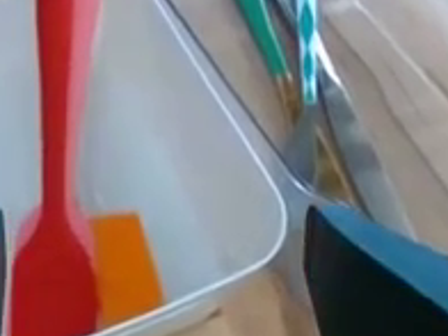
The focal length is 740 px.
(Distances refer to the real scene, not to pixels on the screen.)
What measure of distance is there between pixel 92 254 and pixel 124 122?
0.087 meters

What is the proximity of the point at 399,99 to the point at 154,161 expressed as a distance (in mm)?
153

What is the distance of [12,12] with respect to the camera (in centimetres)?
38.7

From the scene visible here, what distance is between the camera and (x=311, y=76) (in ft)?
1.463

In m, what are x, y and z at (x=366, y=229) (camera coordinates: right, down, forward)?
(0.018, 0.008, 0.101)

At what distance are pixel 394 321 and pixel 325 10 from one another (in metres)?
0.411

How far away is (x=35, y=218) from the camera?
1.146 ft

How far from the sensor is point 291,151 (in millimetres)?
420

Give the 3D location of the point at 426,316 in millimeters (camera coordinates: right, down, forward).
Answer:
(20, 15, 82)

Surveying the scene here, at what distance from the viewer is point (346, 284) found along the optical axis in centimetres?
9.8

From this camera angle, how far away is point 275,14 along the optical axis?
0.467 metres

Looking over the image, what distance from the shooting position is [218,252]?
381 millimetres

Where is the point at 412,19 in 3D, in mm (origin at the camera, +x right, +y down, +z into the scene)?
(116, -95, 489)

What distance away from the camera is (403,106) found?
0.453 meters

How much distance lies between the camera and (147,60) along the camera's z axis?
387 mm
